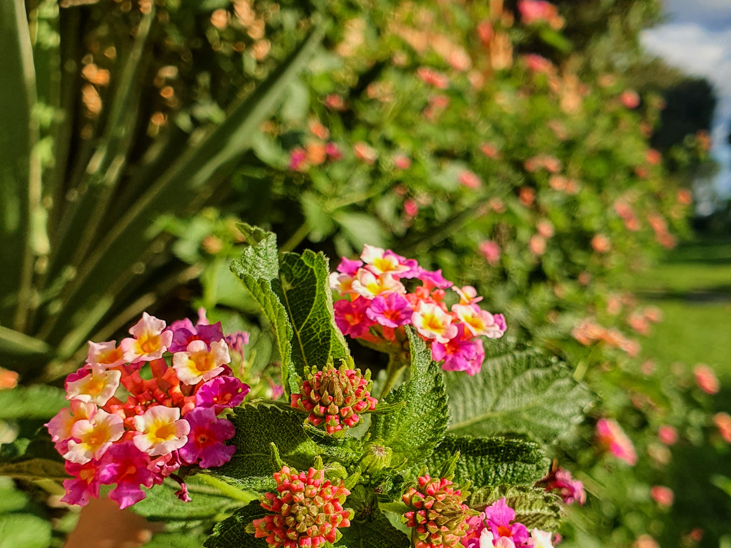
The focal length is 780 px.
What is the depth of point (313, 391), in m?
0.105
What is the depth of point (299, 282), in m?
0.115
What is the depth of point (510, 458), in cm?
11.6
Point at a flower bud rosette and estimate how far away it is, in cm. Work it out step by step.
Location: (303, 512)
Edge pixels: (255, 536), (345, 488)
Apparent size = √((345 - 255)² + (536 - 488)²) = 102 px
Real size ≈ 1.3 cm
Depth = focal length × real size / apparent size = 780 × 1.3 / 102 = 9.9 cm
